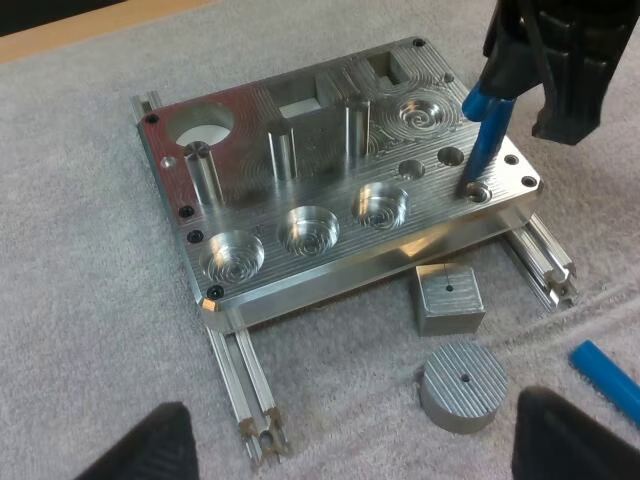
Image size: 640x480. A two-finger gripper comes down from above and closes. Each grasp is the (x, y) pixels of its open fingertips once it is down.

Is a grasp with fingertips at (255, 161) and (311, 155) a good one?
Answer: Yes

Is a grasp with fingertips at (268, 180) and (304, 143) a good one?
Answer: Yes

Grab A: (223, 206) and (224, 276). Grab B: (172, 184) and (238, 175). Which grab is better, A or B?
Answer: B

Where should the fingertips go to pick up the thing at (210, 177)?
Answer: [[176, 189], [234, 174]]

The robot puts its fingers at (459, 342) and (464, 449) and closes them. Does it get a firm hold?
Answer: Yes

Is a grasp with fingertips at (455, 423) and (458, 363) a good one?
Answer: No

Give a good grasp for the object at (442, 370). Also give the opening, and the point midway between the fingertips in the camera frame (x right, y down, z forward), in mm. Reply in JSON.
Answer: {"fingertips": [[406, 367], [514, 419]], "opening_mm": 72, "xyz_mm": [79, 89, 384]}

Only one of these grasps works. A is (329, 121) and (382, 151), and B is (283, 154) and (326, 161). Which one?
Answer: A

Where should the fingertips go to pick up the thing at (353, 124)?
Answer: [[328, 135], [383, 136]]

